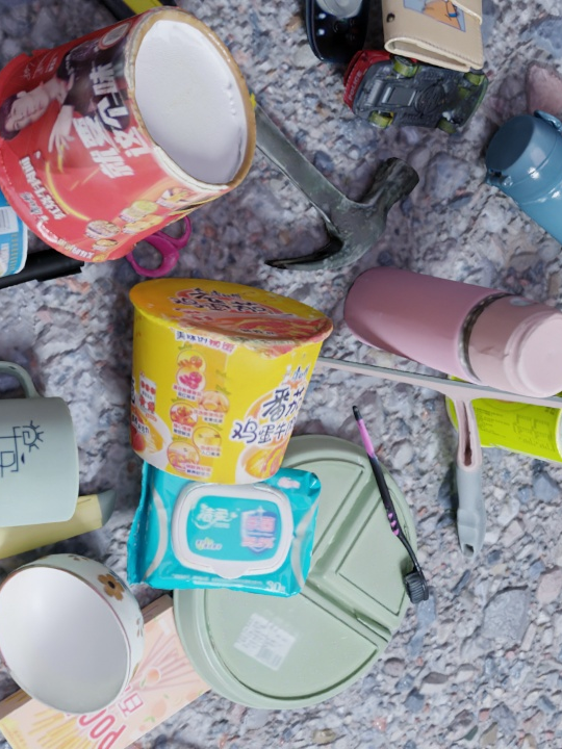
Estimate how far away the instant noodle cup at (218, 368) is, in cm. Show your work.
Opposite edges: (229, 282), (229, 484)
Actual span ≈ 13.9 cm
Span in the image = 484 − 282 = 202 px
Focal length ≈ 950 px
Depth = focal length × actual span ÷ span in the image = 950 × 13.9 ÷ 202 = 65.4 cm
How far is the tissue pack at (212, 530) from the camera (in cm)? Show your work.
Opposite edges: (129, 531), (315, 531)
Actual span ≈ 13.3 cm
Span in the image = 315 − 129 = 186 px
Depth = focal length × actual span ÷ span in the image = 950 × 13.3 ÷ 186 = 67.9 cm
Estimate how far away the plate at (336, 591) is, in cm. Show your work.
Opposite edges: (368, 461), (202, 679)
Actual span ≈ 22.0 cm
Span in the image = √((368 − 202)² + (679 − 461)²) = 274 px
Depth = focal length × actual span ÷ span in the image = 950 × 22.0 ÷ 274 = 76.3 cm
